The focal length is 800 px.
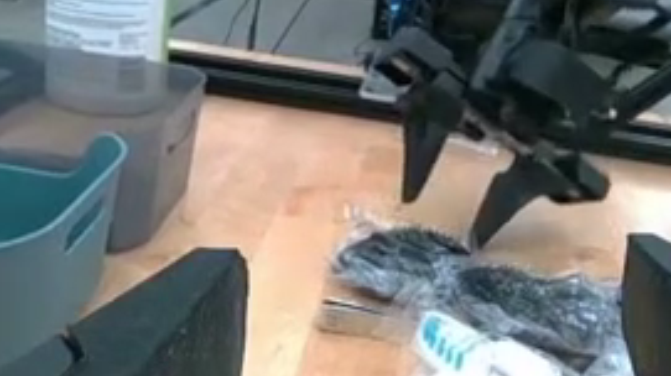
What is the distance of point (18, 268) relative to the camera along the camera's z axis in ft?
1.073

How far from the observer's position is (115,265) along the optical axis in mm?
468

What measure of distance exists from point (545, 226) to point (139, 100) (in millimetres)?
310

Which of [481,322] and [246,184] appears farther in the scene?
[246,184]

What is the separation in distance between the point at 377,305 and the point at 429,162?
118 mm

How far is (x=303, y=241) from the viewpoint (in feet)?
1.703

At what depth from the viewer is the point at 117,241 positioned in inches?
18.78

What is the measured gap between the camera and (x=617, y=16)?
495mm

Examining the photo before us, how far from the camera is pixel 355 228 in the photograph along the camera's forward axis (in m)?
0.542

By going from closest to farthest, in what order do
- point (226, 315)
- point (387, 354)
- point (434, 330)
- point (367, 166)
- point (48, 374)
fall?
point (48, 374)
point (226, 315)
point (434, 330)
point (387, 354)
point (367, 166)

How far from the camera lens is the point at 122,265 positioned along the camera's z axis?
0.469 metres

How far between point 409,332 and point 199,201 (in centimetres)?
19.6

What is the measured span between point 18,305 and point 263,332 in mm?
128

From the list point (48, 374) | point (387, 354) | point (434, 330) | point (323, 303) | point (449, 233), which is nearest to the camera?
point (48, 374)

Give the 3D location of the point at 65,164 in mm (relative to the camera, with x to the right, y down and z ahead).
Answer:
(-153, -14, 459)

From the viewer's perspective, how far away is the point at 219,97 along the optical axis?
76.1cm

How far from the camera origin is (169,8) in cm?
68.7

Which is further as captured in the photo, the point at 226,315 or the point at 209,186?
the point at 209,186

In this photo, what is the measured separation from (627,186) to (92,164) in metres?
0.443

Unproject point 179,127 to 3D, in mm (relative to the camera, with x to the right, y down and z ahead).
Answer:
(-99, -39, 511)

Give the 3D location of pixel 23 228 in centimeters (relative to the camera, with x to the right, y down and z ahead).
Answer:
(-17.4, 2.2, 45.5)

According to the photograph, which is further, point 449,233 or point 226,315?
point 449,233

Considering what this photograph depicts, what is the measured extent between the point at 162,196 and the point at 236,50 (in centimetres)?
40.4
